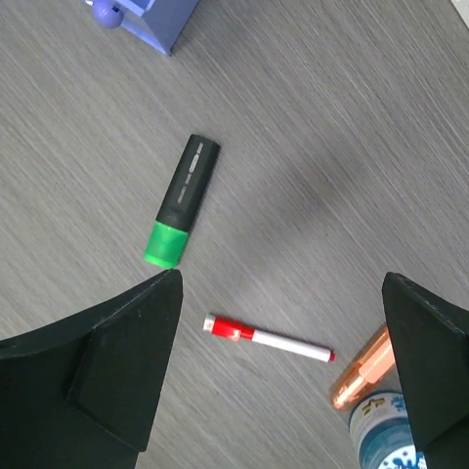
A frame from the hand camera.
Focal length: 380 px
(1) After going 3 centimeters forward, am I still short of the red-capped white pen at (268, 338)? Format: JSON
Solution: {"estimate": true}
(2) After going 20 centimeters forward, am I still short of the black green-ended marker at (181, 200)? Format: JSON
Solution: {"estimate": false}
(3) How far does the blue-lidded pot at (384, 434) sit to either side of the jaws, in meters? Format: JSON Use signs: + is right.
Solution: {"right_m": 0.074}
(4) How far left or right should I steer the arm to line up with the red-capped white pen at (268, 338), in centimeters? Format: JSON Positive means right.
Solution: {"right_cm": -1.4}
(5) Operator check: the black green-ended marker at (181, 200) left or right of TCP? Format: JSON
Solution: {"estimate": "left"}
